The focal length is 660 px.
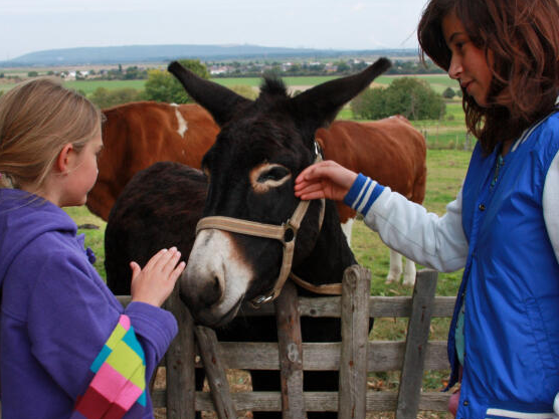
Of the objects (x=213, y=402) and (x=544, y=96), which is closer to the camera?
(x=544, y=96)

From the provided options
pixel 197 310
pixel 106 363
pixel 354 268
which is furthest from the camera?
pixel 354 268

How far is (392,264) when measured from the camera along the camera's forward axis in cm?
969

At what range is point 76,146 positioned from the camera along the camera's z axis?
6.47ft

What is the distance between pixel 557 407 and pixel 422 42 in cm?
122

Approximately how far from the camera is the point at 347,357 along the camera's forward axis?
2.93 m

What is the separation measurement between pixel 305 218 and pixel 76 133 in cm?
111

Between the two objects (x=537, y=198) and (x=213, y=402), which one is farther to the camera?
(x=213, y=402)

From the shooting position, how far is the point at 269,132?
8.77 feet

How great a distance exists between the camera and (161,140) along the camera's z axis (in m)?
8.32

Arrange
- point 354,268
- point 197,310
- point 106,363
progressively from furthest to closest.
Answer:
point 354,268 > point 197,310 > point 106,363

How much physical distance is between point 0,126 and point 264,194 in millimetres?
1046

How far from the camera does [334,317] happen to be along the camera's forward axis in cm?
307

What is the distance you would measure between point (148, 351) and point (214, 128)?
7.26m

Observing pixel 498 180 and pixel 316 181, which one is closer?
pixel 498 180

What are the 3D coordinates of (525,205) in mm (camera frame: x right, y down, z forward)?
(645, -10, 1806)

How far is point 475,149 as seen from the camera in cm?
229

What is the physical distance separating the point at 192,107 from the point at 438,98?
3415cm

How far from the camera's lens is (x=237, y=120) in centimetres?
280

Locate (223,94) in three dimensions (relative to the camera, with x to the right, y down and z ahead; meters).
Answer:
(-0.26, -0.52, 3.04)

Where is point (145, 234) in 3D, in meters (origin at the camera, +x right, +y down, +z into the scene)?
(-0.85, 0.16, 4.17)

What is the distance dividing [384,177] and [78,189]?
8.13 m

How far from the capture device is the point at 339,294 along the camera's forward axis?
3027 millimetres
